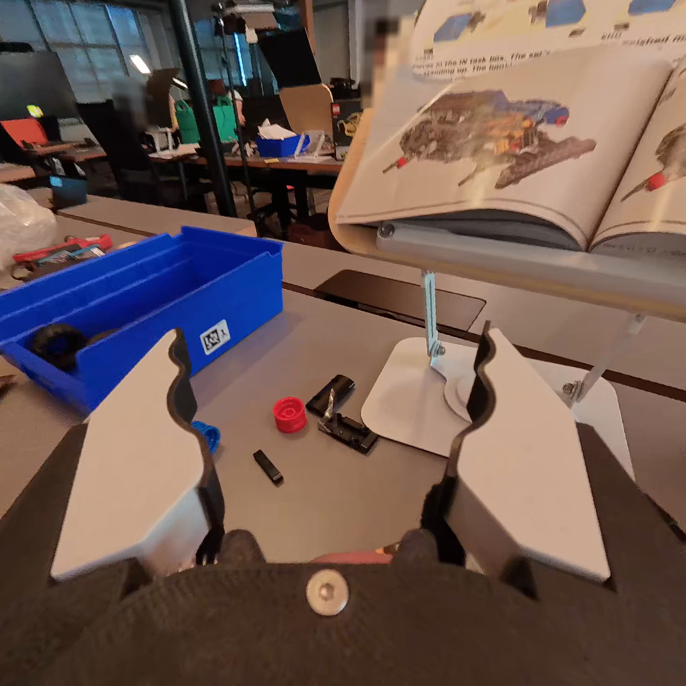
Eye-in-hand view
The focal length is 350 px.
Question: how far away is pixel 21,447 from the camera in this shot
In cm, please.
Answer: 33.1 cm

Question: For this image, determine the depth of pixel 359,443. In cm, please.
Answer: 31.1 cm

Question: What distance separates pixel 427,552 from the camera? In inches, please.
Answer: 2.2 in

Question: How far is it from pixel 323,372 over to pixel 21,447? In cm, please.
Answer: 31.4 cm

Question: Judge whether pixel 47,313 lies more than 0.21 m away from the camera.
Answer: yep

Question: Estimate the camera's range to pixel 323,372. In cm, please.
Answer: 40.7 cm

